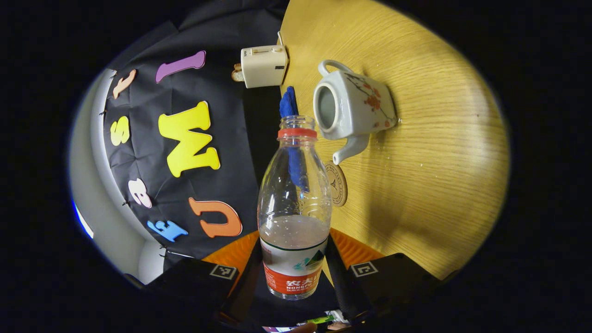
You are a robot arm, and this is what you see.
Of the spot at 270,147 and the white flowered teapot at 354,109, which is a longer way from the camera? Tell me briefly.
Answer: Farther: the spot at 270,147
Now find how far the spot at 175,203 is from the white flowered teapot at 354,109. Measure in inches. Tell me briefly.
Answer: About 35.7 inches apart.
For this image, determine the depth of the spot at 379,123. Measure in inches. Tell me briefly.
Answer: The spot at 379,123 sits about 4.6 inches away.
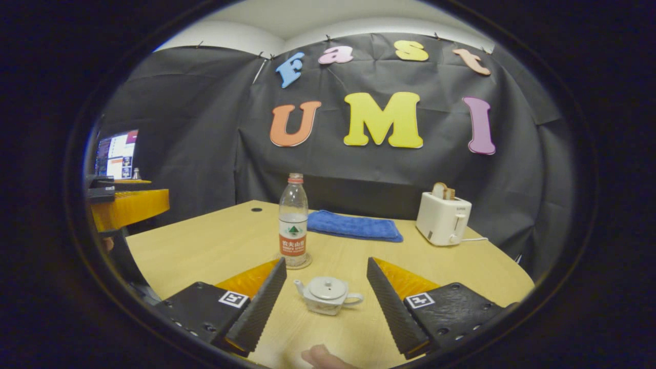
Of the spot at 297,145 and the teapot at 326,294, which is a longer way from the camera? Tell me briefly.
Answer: Farther: the spot at 297,145
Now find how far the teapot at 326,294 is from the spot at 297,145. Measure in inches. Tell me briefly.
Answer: About 32.9 inches apart.
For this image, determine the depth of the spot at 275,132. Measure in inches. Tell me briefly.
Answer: The spot at 275,132 sits about 35.2 inches away.
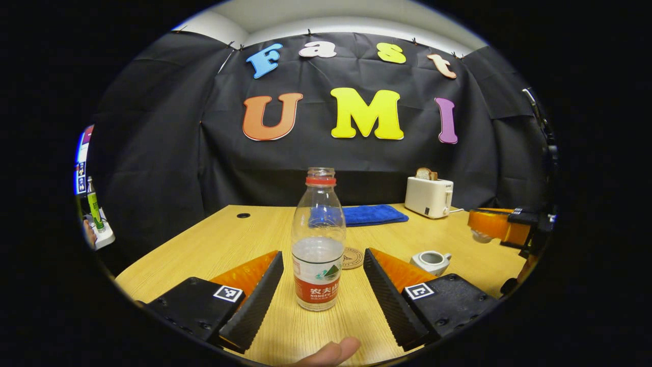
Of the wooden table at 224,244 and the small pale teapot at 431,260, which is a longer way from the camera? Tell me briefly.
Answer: Farther: the wooden table
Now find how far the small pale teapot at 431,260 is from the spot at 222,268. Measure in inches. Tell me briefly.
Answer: About 14.3 inches apart.
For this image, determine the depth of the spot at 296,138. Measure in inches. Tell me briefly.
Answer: The spot at 296,138 sits about 25.6 inches away.
